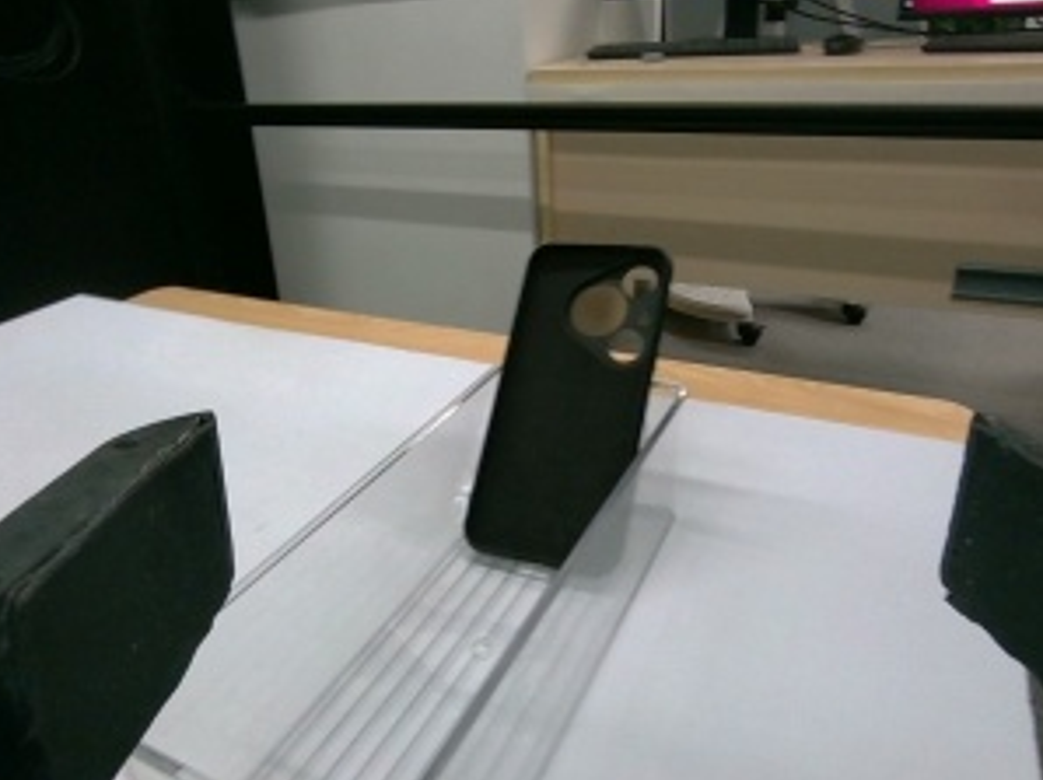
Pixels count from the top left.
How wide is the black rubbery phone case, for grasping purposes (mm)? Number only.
73
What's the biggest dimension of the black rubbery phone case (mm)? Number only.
164
